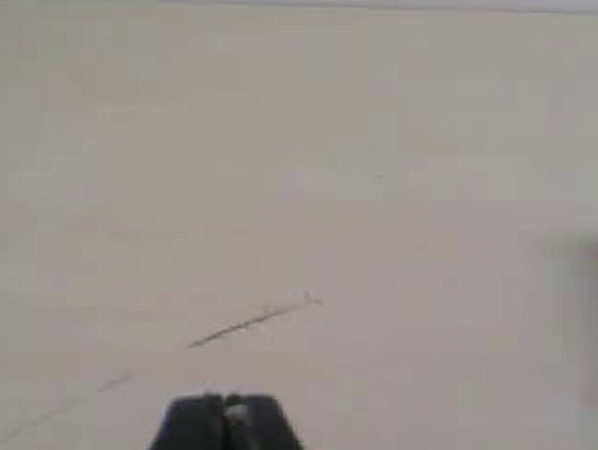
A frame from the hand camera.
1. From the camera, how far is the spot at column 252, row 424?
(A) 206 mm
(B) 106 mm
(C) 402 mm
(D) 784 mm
(B) 106 mm
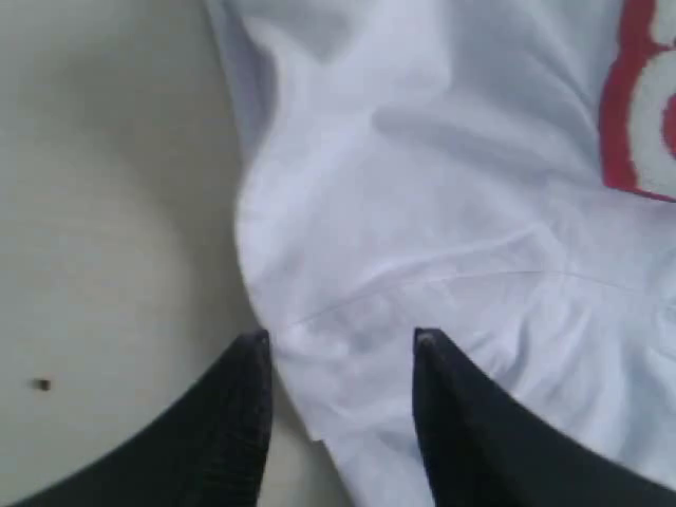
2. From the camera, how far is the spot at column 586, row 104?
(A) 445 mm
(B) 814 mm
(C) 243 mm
(C) 243 mm
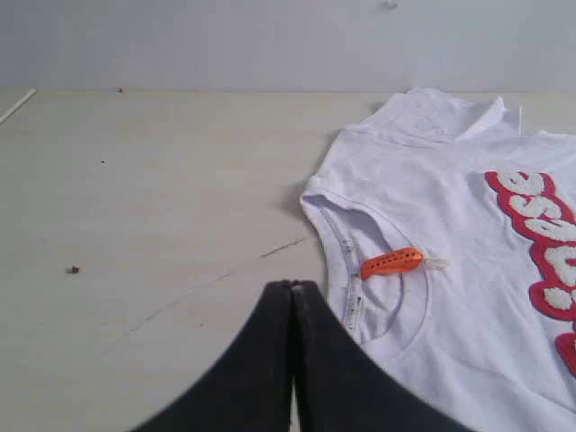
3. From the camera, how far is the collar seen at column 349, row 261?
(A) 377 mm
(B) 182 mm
(A) 377 mm
